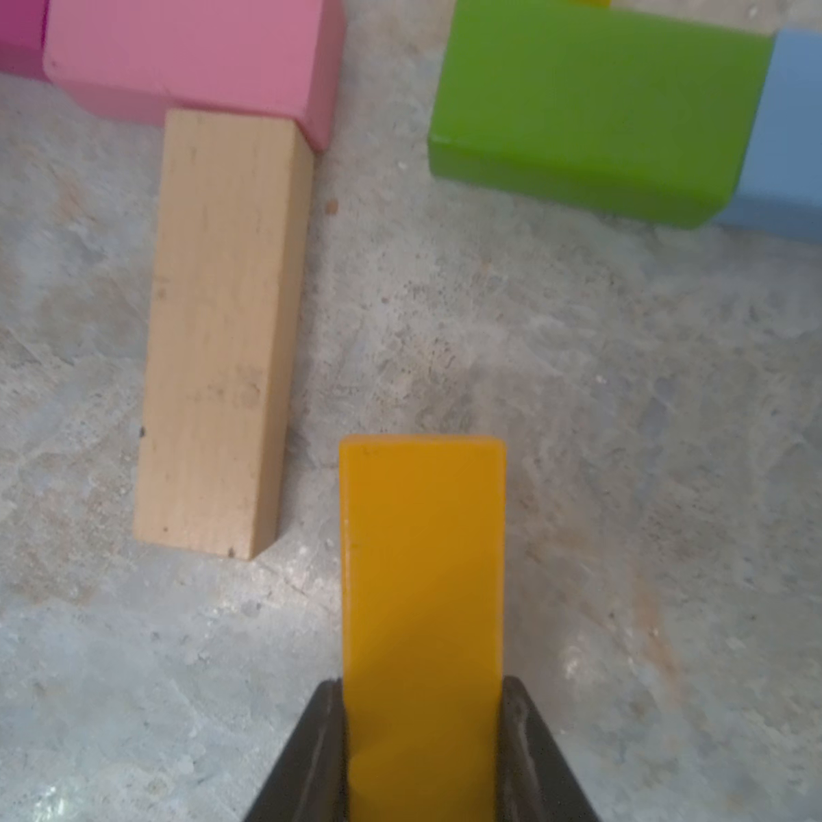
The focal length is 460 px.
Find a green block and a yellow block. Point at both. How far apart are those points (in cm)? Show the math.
Green block: pixel (598, 107), depth ~ 9.1 cm
Yellow block: pixel (420, 486), depth ~ 7.9 cm
Offset across the image ~ 7.7 cm
Depth offset = 9.1 - 7.9 = 1.2 cm
Distance = sqrt(offset across the image**2 + depth offset**2) = sqrt(7.7**2 + 1.2**2) = 7.8 cm
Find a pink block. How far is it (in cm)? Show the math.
Position in the image: (142, 58)
Edges: (47, 38), (338, 76)
Size in the image = sqrt((338 - 47)**2 + (76 - 38)**2) = 293 px
Physical size ~ 6.3 cm
Distance from the camera = focal length * physical size / size in the image = 460 * 6.3 / 293 = 9.9 cm
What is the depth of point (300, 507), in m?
0.118
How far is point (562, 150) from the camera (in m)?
0.092
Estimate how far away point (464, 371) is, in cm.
11.1
